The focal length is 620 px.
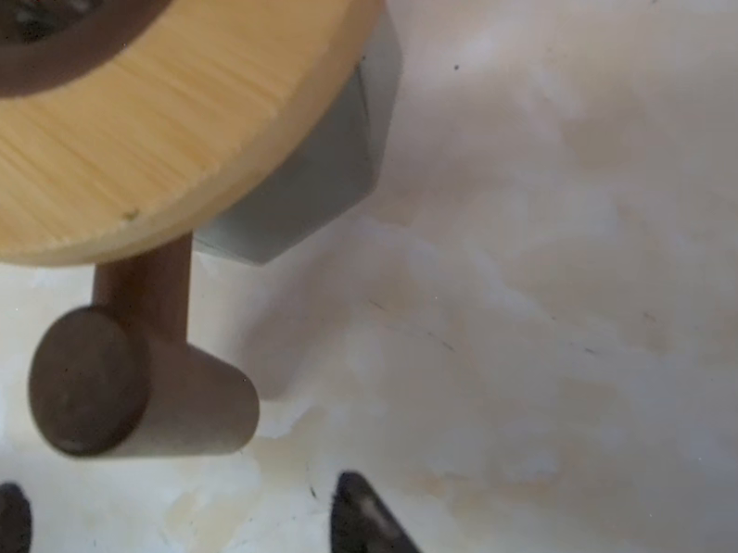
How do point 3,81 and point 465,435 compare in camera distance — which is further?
point 465,435

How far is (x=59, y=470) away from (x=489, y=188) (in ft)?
0.459

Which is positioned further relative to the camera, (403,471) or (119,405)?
(403,471)

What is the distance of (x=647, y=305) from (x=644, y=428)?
0.025 meters

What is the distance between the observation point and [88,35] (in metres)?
0.071

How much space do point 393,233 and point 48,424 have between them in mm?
110

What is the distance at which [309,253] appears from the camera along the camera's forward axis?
0.175 m

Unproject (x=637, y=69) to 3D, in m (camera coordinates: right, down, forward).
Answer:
(0.062, -0.049, 0.173)

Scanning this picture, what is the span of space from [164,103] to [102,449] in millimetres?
44

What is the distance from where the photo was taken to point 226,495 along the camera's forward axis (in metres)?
0.171

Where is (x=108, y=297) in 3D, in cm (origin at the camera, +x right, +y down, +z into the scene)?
(-3.8, 0.4, 8.7)

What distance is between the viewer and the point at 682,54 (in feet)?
0.564

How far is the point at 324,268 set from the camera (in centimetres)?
17.4

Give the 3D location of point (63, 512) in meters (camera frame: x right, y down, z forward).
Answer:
(-0.086, 0.064, 0.174)

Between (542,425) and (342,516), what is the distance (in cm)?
7.9

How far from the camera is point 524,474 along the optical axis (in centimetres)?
16.6

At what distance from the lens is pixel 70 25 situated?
71 mm

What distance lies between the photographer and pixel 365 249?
6.86 inches

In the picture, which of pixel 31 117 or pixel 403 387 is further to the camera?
pixel 403 387

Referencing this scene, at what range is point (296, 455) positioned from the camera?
0.559 ft

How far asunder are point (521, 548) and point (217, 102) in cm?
12.8
